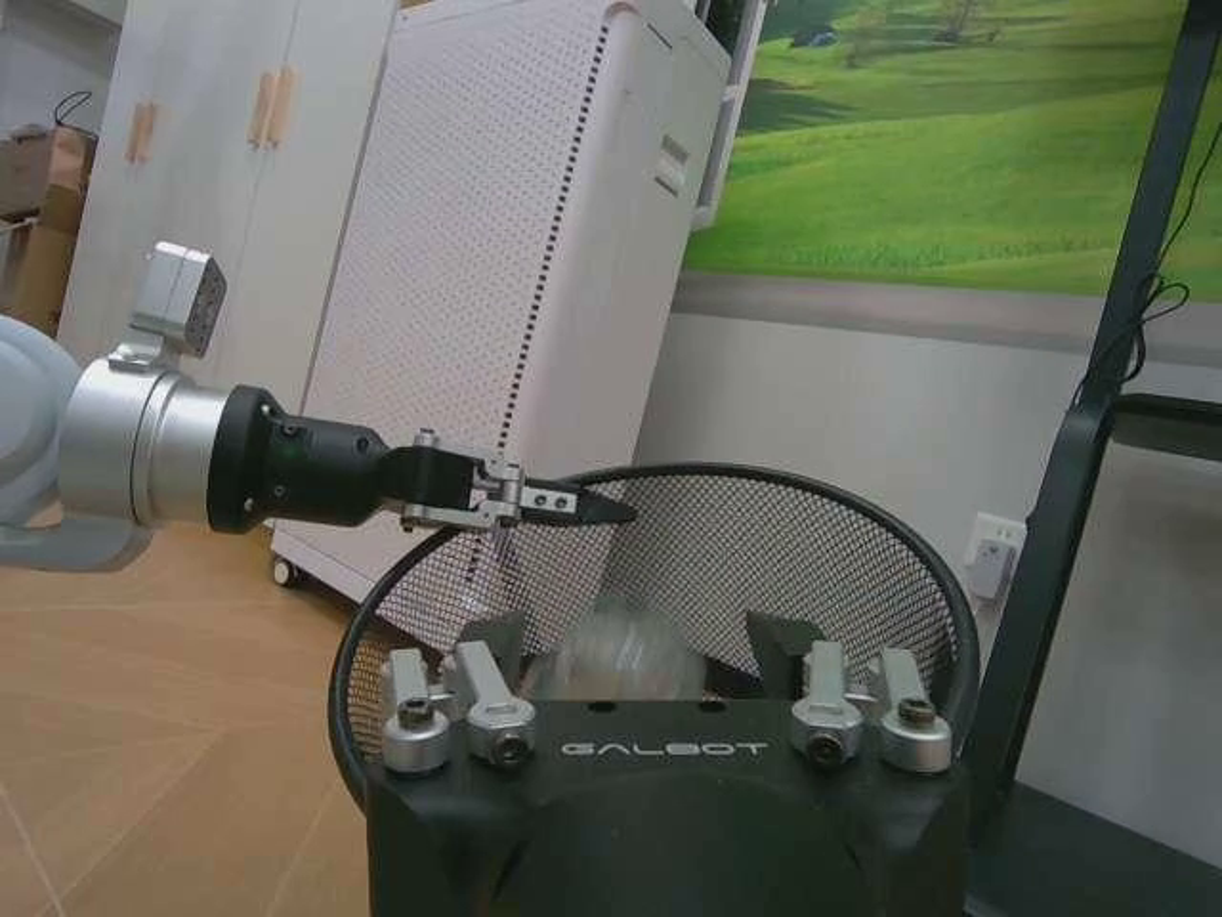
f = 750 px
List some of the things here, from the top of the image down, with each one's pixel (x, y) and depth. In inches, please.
1. white wardrobe: [233, 130], 68.7 in
2. green landscape picture: [978, 144], 46.7 in
3. brown cardboard box: [60, 157], 93.7 in
4. white perforated cabinet: [514, 239], 41.9 in
5. brown cardboard box: [35, 266], 93.6 in
6. white power socket: [995, 543], 42.8 in
7. black metal stand: [1035, 853], 31.7 in

